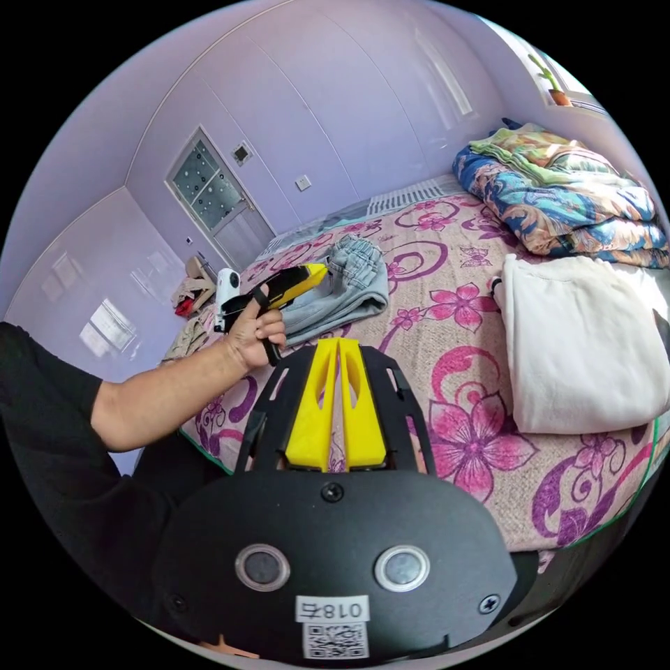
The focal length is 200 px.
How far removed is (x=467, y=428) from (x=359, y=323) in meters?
0.24

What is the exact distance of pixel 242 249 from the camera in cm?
175.3

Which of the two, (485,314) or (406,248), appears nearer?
(485,314)

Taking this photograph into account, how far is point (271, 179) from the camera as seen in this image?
1.14 metres

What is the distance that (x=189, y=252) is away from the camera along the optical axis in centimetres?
188.3

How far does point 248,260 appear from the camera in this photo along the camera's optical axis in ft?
6.07

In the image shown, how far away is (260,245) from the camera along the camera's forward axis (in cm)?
166.4

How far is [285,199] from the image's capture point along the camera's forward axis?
4.110 feet

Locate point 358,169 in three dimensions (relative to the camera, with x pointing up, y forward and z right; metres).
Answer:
(1.123, 0.981, 0.141)

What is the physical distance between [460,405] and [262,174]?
1.79 meters

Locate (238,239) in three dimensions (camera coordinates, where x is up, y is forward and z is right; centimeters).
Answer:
(103.7, 165.8, -97.7)

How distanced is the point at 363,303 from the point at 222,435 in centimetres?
37.4

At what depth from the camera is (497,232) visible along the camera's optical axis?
33.3 cm

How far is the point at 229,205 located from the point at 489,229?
6.417 feet

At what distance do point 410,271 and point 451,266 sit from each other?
8.9 centimetres

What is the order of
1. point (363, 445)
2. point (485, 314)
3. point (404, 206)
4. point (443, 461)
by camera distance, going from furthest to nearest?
1. point (404, 206)
2. point (485, 314)
3. point (443, 461)
4. point (363, 445)

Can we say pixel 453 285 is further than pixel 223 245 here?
No

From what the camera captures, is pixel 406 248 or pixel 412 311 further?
pixel 406 248

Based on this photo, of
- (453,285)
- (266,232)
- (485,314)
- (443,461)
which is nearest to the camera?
(443,461)

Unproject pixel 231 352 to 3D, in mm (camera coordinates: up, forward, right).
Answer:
(-13, 268, -156)

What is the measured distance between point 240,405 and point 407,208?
0.89m

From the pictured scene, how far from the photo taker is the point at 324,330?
1.205 feet

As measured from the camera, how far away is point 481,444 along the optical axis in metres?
0.15
